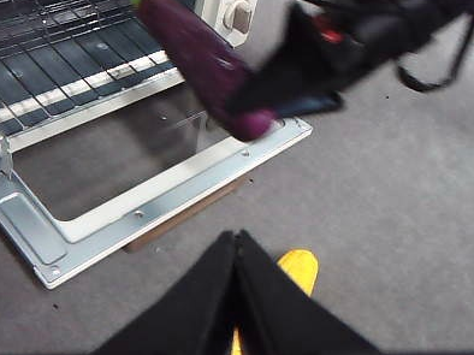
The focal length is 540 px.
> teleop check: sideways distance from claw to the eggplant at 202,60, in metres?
0.024 metres left.
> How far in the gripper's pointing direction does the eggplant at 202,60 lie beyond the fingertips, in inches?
11.3 inches.
